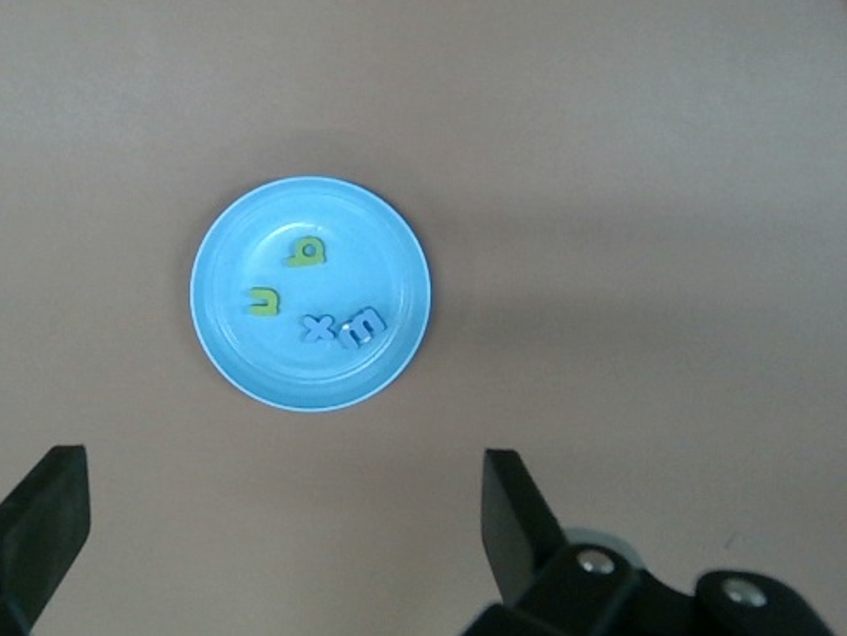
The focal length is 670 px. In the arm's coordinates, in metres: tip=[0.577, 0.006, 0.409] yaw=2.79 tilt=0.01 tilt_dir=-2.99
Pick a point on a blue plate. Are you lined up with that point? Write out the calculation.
Blue plate: at (312, 270)
Where the gripper would land: (311, 266)
Gap right in the picture ~ 0.001 m
Gap up in the picture ~ -0.004 m
Picture right, in the arm's axes = (cos(yaw), sin(yaw)) = (cos(2.79), sin(2.79)) = (-0.939, 0.344)
Picture up, in the arm's axes = (-sin(yaw), cos(yaw)) = (-0.344, -0.939)
Move = gap right * picture right + gap up * picture up = 0.001 * (-0.939, 0.344) + (-0.004) * (-0.344, -0.939) = (0.000, 0.004) m
Goal = tip + move = (0.577, 0.006) + (0.000, 0.004) = (0.577, 0.010) m
Distance to move = sqrt(0.000**2 + 0.004**2) = 0.004 m
Lined up (within 0.02 m)? 0.004 < 0.02, so yes
